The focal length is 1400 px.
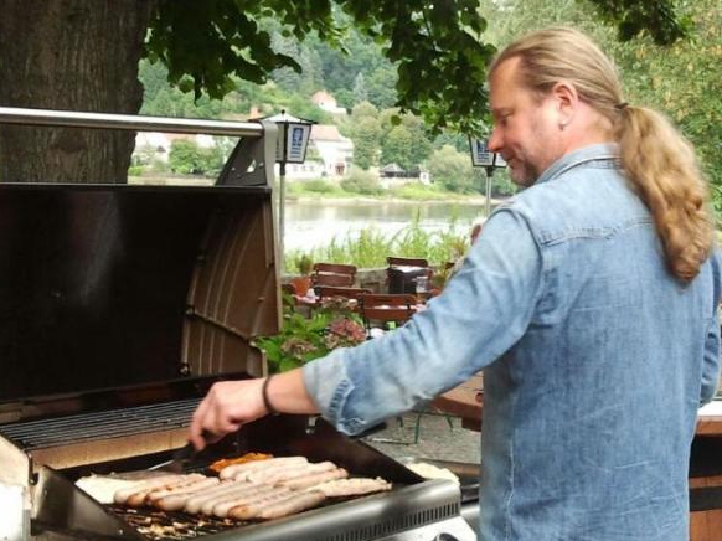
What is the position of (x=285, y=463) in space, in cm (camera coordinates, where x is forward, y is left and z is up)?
(303, 16, -42)

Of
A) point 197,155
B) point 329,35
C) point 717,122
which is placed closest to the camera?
point 197,155

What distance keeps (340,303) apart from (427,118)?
5.86ft

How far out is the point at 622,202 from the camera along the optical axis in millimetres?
2402

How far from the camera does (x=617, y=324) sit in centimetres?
238

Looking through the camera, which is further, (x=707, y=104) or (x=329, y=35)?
(x=707, y=104)

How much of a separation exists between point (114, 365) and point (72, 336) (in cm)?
16

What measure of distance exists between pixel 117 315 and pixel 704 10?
26247 mm

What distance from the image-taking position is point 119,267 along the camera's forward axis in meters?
3.25

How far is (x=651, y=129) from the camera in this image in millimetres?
2471

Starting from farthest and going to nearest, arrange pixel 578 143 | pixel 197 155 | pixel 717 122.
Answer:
pixel 717 122, pixel 197 155, pixel 578 143

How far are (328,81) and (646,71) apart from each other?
14250mm

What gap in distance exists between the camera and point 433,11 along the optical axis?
974 centimetres

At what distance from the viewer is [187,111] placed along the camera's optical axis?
1039 cm

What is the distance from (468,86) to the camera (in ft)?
33.0

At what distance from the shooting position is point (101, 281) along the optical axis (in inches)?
127

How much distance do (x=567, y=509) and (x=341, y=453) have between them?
85cm

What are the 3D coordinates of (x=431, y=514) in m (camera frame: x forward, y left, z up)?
(2.94, -0.15, -0.52)

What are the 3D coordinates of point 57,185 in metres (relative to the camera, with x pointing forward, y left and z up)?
(2.93, 0.62, 0.17)

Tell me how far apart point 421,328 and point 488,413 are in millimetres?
296

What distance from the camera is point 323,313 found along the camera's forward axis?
822cm

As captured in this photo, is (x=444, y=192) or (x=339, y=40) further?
(x=444, y=192)

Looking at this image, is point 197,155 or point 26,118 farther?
point 197,155
